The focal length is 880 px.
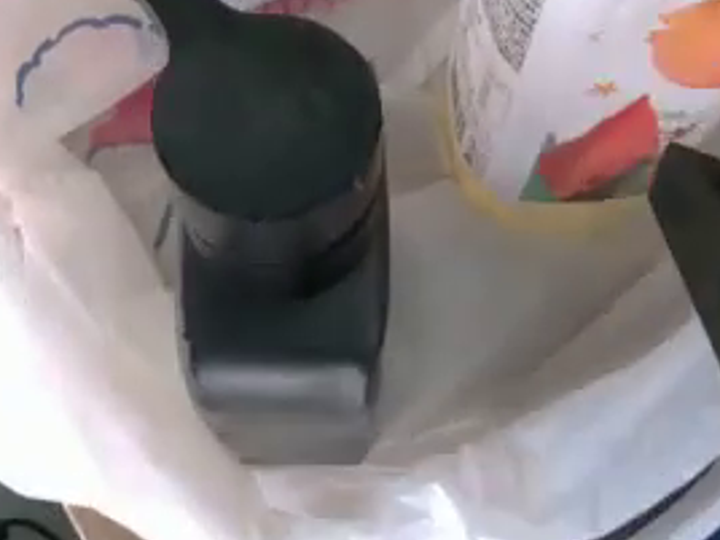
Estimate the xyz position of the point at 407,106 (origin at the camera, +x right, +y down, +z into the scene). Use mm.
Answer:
(13, -48, 256)

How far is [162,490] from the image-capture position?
17.0cm

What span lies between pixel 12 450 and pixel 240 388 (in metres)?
0.051

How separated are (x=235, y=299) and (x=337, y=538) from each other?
51mm

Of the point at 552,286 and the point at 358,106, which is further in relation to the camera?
the point at 552,286

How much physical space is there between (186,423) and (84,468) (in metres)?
0.022

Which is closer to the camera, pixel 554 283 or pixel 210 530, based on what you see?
pixel 210 530

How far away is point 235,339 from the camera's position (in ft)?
0.533

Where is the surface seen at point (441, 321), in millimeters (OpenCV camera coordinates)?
(19, 12, 221)

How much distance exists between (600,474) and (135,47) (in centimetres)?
17.8

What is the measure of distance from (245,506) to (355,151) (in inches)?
3.07

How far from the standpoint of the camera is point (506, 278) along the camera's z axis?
22.4 cm

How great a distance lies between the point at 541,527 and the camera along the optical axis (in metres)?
0.172

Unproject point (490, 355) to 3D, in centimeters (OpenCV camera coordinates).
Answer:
(3.0, 2.0, 21.6)

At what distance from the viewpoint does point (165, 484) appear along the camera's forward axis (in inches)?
6.68

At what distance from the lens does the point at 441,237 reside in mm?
233

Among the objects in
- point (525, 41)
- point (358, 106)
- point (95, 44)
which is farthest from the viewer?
point (95, 44)

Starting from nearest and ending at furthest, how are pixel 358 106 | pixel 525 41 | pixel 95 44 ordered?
pixel 358 106, pixel 525 41, pixel 95 44

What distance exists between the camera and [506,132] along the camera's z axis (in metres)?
0.204

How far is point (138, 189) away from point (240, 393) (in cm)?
10.2

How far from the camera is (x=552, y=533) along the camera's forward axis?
17.2cm

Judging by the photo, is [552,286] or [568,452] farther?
[552,286]

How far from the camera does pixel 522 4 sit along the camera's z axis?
0.171m
